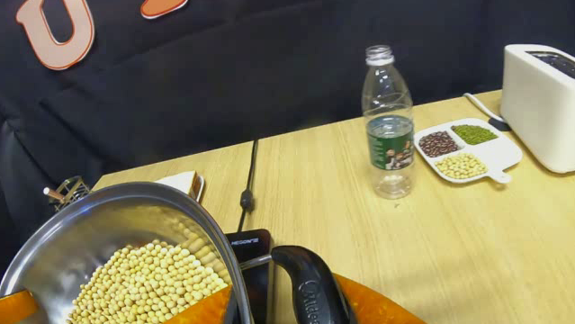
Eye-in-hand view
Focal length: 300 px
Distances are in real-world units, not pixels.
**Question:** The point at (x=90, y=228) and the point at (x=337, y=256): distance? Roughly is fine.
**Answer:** ~0.28 metres.

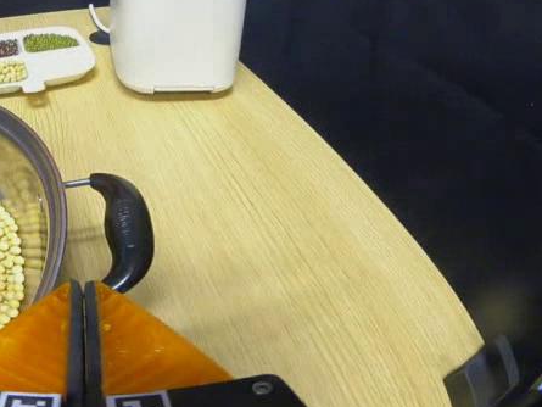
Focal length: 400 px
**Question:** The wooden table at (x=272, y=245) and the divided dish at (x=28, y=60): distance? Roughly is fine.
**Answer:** ~0.33 metres.

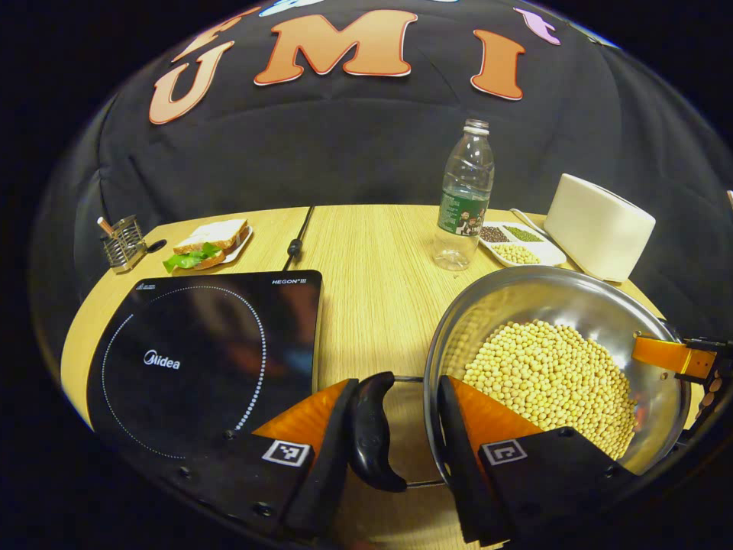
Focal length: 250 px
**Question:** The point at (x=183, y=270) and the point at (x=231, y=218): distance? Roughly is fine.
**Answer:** ~0.26 metres.

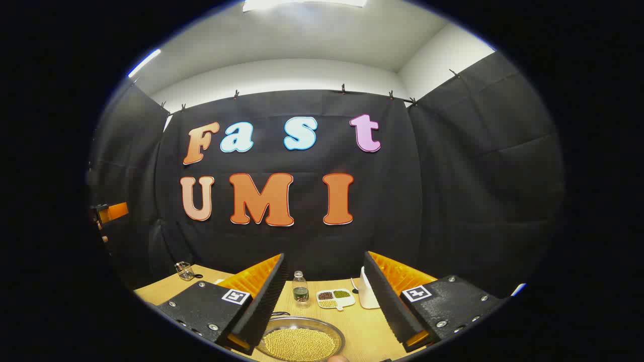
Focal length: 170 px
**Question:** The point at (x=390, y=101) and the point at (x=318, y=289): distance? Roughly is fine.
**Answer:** ~1.44 metres.

